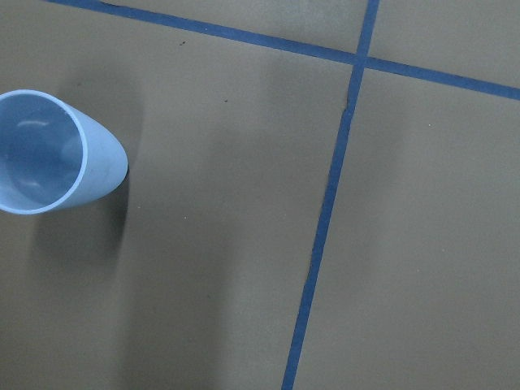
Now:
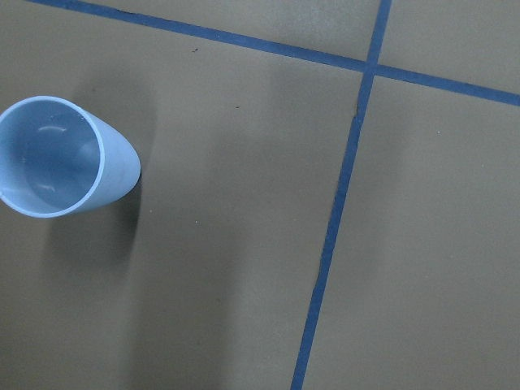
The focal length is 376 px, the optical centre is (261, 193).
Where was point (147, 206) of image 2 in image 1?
[135, 202]
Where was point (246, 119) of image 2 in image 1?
[235, 113]
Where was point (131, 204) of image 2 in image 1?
[118, 200]
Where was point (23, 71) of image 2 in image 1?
[6, 65]
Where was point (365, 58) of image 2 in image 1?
[355, 51]
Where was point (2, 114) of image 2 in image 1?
out of view
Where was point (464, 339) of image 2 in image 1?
[455, 333]
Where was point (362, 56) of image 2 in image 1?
[352, 48]
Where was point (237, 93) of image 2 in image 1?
[226, 86]
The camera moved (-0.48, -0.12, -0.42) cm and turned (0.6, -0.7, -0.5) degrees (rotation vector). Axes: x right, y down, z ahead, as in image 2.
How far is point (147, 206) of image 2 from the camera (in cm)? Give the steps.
Same point in image 1: (135, 202)
Lens distortion: small
Without the rotation = (135, 202) rotated by (-0.6, 0.7, 0.5) degrees = (140, 205)
Parallax in x = 140 - 147 = -7 px, too small to triangulate
Estimated depth ≈ 34.2 cm
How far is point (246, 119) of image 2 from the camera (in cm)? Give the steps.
Same point in image 1: (235, 113)
Lens distortion: small
Without the rotation = (235, 113) rotated by (-0.6, 0.7, 0.5) degrees = (240, 117)
Parallax in x = 240 - 246 = -6 px, too small to triangulate
Estimated depth ≈ 34.0 cm
